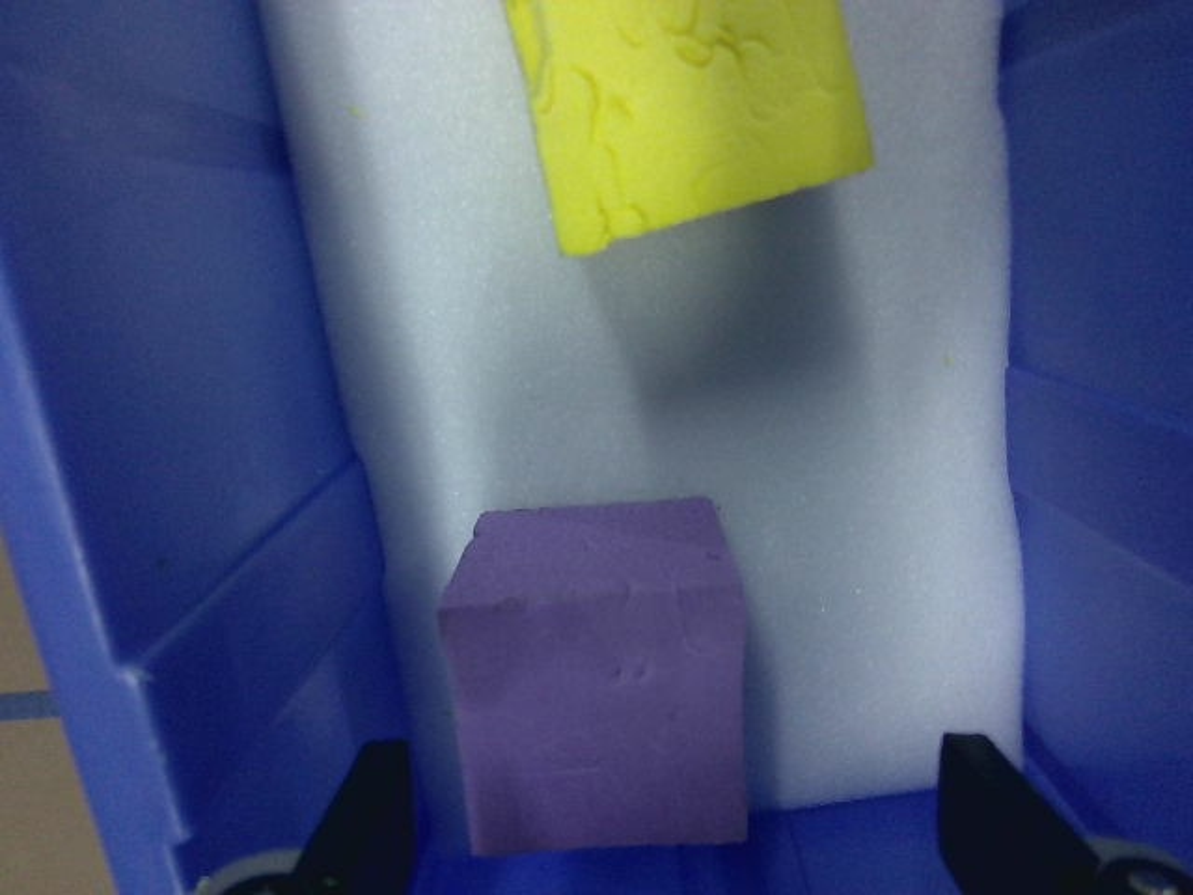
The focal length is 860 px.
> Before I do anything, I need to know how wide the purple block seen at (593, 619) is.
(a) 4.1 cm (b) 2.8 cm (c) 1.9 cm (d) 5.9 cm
d
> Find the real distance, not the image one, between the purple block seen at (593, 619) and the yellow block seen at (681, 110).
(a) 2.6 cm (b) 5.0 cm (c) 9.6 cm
c
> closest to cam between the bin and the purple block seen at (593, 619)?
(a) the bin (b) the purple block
a
